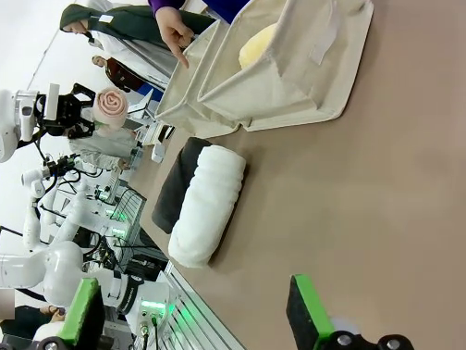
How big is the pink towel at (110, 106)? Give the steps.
Actual span ≈ 8.2 cm
Edge pixels: (106, 124), (116, 88)
Apparent span = √((116 - 106)² + (124 - 88)²) = 37 px
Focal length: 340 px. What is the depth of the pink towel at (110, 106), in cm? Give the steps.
Depth = focal length × actual span / apparent span = 340 × 8.2 / 37 = 75.4 cm
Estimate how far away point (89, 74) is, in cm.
503.5
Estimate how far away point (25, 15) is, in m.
4.44
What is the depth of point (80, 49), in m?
4.94
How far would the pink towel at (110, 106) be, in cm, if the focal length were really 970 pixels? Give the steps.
Depth = focal length × actual span / apparent span = 970 × 8.2 / 37 = 215.0 cm
